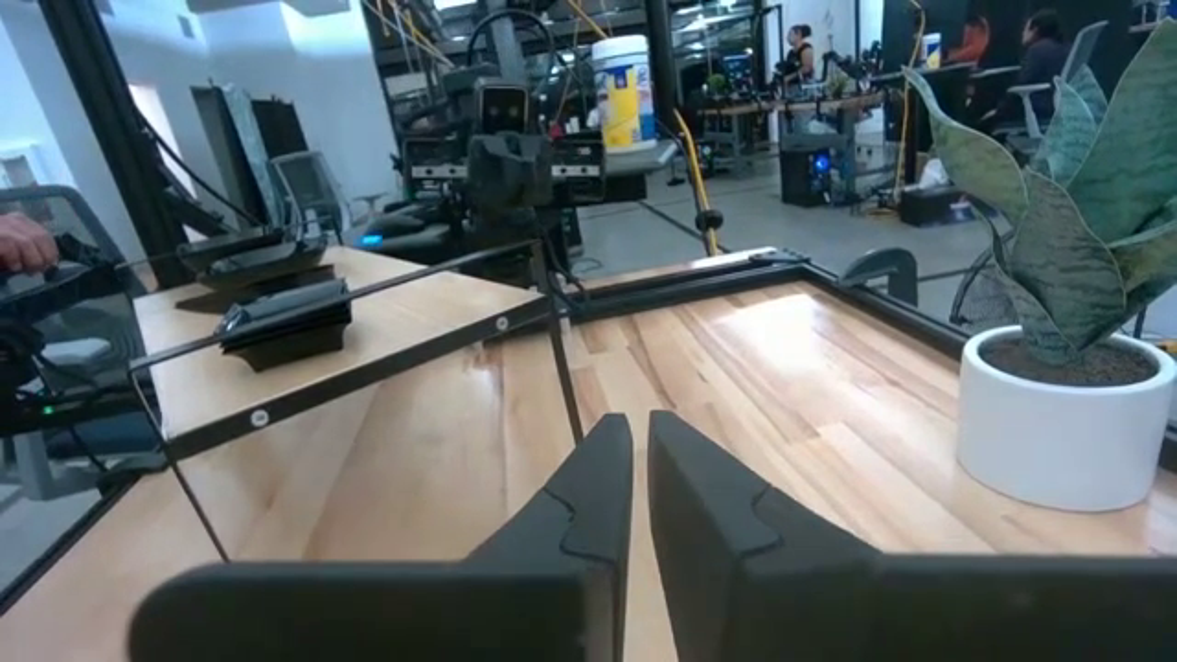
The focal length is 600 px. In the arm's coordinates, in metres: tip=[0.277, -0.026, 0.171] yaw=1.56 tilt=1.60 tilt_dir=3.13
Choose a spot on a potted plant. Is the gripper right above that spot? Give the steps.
Potted plant: at (1063, 383)
Where the gripper would land: below the picture
Error right in the picture ≈ 0.234 m
Error up in the picture ≈ 0.198 m
Picture right, in the arm's axes = (cos(yaw), sin(yaw)) = (cos(1.56), sin(1.56)) = (0.011, 1.000)
Picture up, in the arm's axes = (-sin(yaw), cos(yaw)) = (-1.000, 0.011)
Move = error right * picture right + error up * picture up = 0.234 * (0.011, 1.000) + 0.198 * (-1.000, 0.011) = (-0.195, 0.236) m
Goal = tip + move = (0.277, -0.026) + (-0.195, 0.236) = (0.082, 0.210) m
Distance to move = sqrt((-0.195)^2 + 0.236^2) = 0.306 m
Lined up (within 0.02 m)? 0.306 >= 0.02, so no
